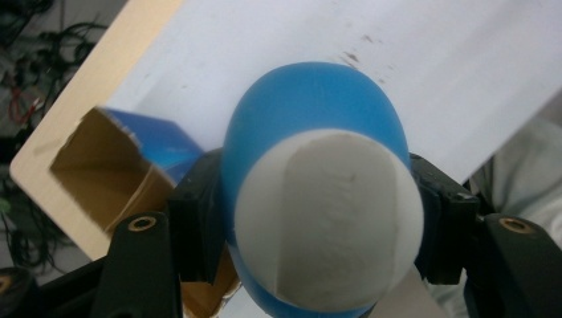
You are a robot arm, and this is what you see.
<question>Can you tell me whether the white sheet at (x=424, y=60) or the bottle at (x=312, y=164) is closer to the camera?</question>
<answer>the bottle</answer>
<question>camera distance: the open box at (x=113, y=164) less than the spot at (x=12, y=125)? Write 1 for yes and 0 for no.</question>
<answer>1</answer>
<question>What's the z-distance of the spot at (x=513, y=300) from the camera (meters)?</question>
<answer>~0.056 meters</answer>
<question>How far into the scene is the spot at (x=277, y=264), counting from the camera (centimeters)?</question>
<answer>~6.9 centimeters</answer>
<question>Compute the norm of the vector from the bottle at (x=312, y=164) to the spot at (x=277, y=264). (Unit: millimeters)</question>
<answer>~25 millimeters</answer>
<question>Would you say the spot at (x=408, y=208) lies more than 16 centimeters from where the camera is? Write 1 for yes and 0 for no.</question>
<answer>0</answer>
